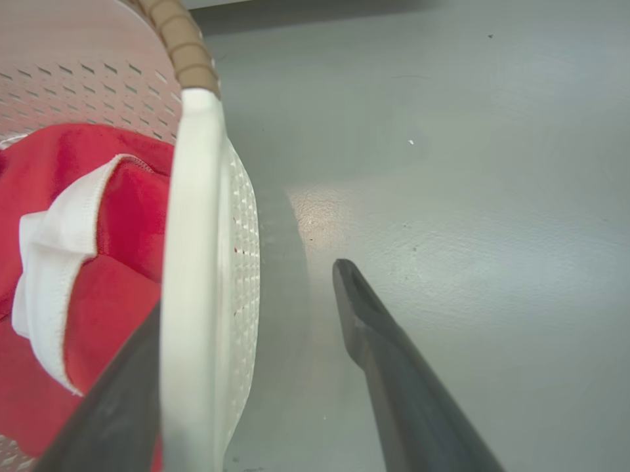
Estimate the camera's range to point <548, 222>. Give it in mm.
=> Roughly 207 millimetres.
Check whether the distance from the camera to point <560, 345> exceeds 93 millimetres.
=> yes
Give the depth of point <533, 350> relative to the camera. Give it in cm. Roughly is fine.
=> About 20 centimetres from the camera.
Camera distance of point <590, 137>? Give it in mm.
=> Close to 212 millimetres.
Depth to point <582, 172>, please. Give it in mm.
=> It's roughly 210 millimetres from the lens.
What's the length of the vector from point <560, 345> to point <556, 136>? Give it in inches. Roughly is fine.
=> Somewhere around 5 inches.
